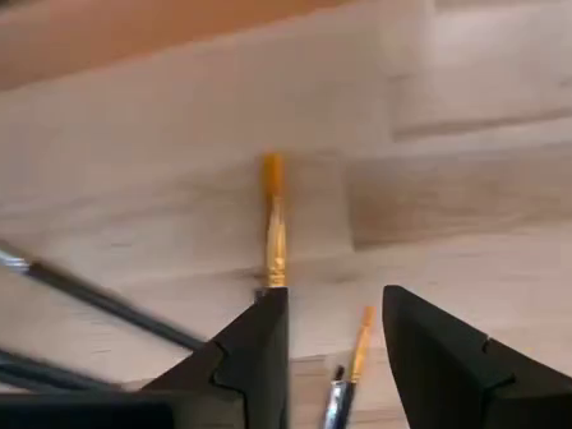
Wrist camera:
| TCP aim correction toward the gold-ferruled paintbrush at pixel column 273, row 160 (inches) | 0.9 left / 0.9 up |
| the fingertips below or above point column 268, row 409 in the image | above |
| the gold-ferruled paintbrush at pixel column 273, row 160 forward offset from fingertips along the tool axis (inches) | 2.9 |
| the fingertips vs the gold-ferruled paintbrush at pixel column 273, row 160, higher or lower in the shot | lower |
